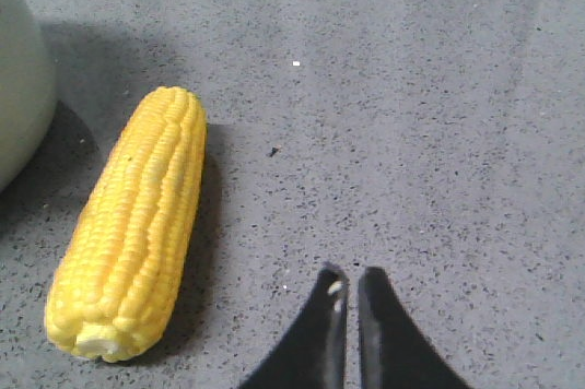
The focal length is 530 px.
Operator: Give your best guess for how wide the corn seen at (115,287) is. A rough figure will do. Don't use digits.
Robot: two inches
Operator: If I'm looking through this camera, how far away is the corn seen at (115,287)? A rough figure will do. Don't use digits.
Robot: eight inches
